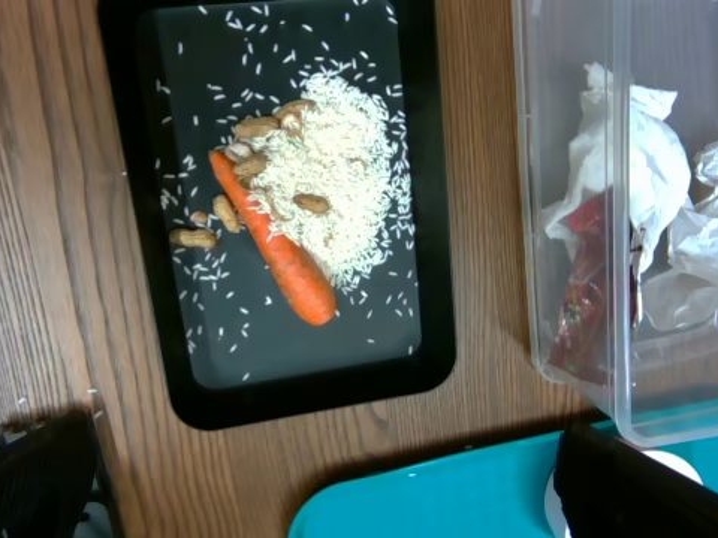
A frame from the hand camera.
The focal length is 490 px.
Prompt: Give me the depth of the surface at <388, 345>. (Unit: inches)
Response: Depth: 14.0 inches.

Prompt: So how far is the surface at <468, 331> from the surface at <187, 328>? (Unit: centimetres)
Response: roughly 20.3 centimetres

